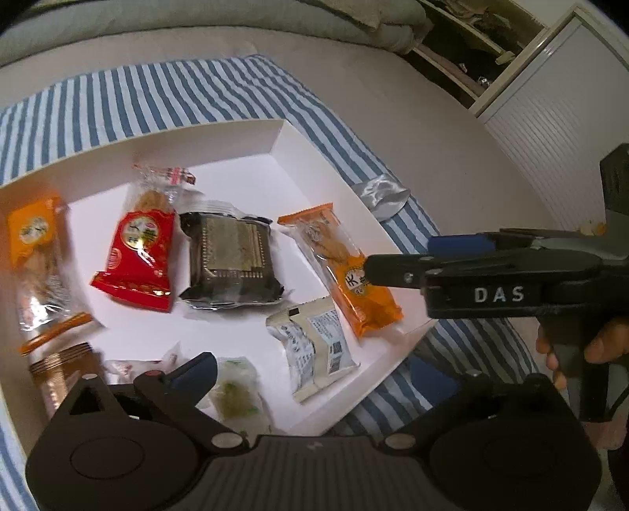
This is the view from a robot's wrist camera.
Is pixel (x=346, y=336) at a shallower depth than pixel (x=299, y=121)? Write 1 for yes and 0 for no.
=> 1
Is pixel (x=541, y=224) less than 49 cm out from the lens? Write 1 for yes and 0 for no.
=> 0
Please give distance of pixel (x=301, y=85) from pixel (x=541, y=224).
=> ~83.8 cm
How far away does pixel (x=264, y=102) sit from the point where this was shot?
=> ~36.8 cm
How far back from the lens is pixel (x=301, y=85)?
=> ~41.8 cm
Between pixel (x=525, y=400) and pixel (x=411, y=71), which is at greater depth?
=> Pixel (x=411, y=71)
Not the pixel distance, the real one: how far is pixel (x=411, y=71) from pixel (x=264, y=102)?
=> ~100.2 cm
